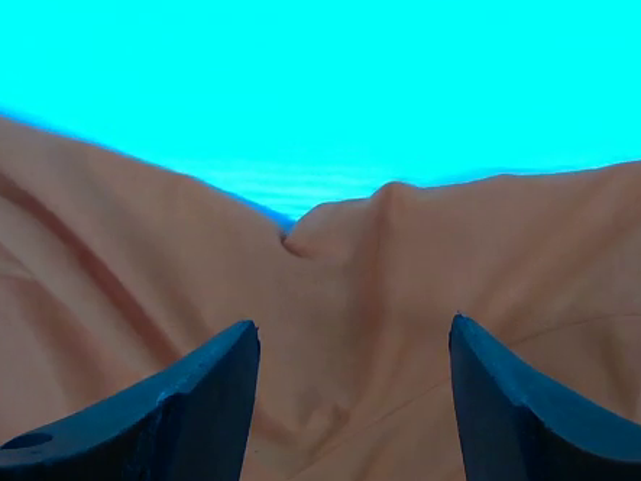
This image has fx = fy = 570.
deeper object, the spot at 611,338 vs the spot at 51,412: the spot at 51,412
farther one between the spot at 71,449 and the spot at 272,202: the spot at 272,202
distance camera to the spot at 188,112: 266 millimetres
